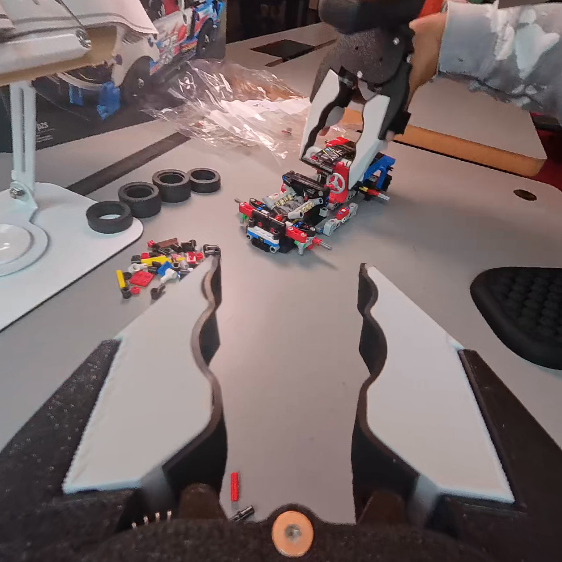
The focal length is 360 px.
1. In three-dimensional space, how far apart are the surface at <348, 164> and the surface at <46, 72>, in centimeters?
28.9
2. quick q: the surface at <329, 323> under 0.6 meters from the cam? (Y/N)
Y
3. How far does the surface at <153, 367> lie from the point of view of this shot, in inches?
3.3
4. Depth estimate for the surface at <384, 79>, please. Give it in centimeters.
37.2
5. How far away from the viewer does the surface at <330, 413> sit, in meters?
0.254
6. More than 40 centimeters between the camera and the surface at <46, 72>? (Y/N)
N
